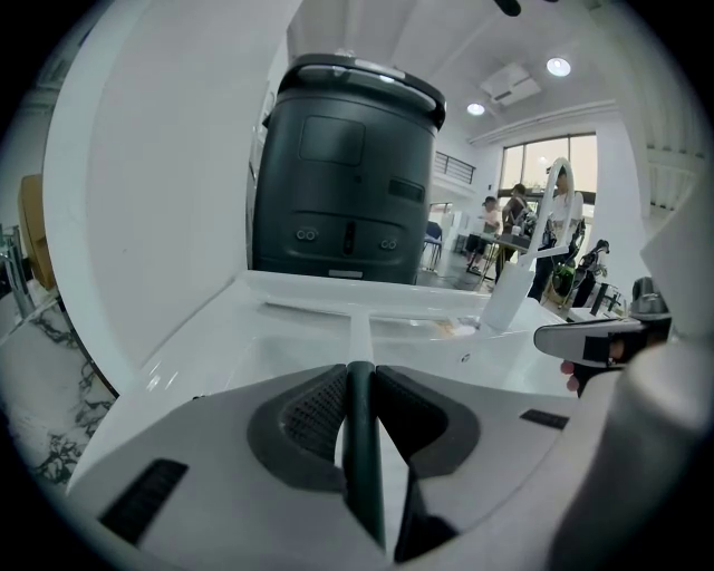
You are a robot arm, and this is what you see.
Prompt: Which is closer to where the photo was taken from, the surface at (x=316, y=219) or the surface at (x=328, y=405)?
A: the surface at (x=316, y=219)
B: the surface at (x=328, y=405)
Response: B

Prompt: What depth would a depth sensor at the camera report for the surface at (x=432, y=136)?
A: 9 cm
B: 84 cm
C: 39 cm
D: 18 cm
Response: C

Prompt: depth check: the surface at (x=460, y=184) vs the surface at (x=363, y=265), which is farther
A: the surface at (x=460, y=184)
B: the surface at (x=363, y=265)
Response: A

Prompt: Tell me how far into the scene the surface at (x=277, y=226) sits, measured from the camera.
A: 10 cm
B: 5 cm
C: 40 cm
D: 20 cm
Response: C

